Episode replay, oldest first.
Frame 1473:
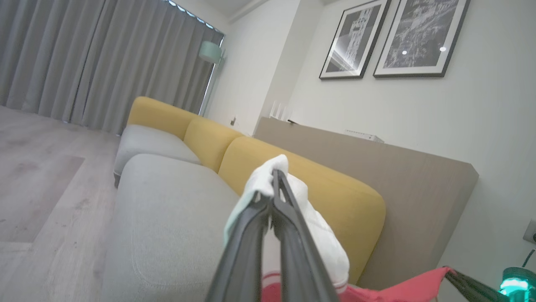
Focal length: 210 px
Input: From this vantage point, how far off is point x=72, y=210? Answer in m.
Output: Looking through the camera, point x=72, y=210 is about 1.03 meters away.
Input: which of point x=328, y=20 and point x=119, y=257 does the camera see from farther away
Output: From the camera's viewpoint, the farther of point x=328, y=20 and point x=119, y=257 is point x=328, y=20.
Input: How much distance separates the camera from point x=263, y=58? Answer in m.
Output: The estimated depth of point x=263, y=58 from the camera is 2.10 meters.
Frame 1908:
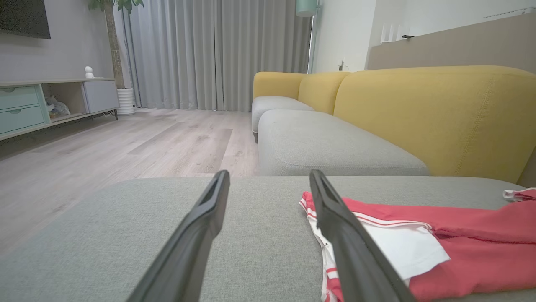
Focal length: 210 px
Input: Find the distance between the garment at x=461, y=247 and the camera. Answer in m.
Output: The distance between the camera and the garment at x=461, y=247 comes out to 0.24 meters.
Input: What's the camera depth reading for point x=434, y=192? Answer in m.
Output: Point x=434, y=192 appears at a camera distance of 0.40 meters.
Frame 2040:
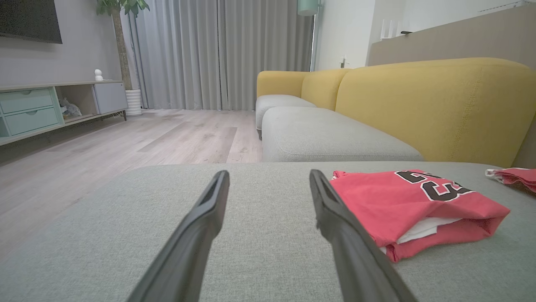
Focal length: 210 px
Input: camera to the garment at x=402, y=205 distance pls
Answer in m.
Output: The garment at x=402, y=205 has a depth from the camera of 0.26 meters.
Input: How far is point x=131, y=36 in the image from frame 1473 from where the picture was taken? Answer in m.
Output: From the lens, point x=131, y=36 in the image from frame 1473 is about 2.69 meters away.
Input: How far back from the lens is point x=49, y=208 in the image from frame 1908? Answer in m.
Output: The estimated depth of point x=49, y=208 in the image from frame 1908 from the camera is 0.87 meters.
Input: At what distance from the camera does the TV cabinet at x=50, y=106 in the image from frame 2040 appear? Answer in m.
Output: The camera sees the TV cabinet at x=50, y=106 in the image from frame 2040 at a depth of 1.56 meters.
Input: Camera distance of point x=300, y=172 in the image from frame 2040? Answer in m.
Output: Along the camera's viewing axis, point x=300, y=172 in the image from frame 2040 is 0.43 meters out.
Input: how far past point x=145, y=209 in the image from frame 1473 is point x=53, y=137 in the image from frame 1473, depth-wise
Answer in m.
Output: Point x=53, y=137 in the image from frame 1473 is more remote from the camera than point x=145, y=209 in the image from frame 1473 by 1.18 meters.
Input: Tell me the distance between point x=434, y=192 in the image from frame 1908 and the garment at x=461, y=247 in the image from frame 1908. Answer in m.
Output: Taking depth into account, point x=434, y=192 in the image from frame 1908 and the garment at x=461, y=247 in the image from frame 1908 are 0.20 meters apart.
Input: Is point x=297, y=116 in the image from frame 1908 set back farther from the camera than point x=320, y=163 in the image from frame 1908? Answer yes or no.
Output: Yes
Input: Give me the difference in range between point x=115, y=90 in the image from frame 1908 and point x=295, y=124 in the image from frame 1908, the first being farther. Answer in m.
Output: From the viewpoint, point x=115, y=90 in the image from frame 1908 is farther than point x=295, y=124 in the image from frame 1908 by approximately 1.42 meters.
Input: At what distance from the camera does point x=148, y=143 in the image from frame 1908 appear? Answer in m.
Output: The camera is separated from point x=148, y=143 in the image from frame 1908 by 1.76 meters.
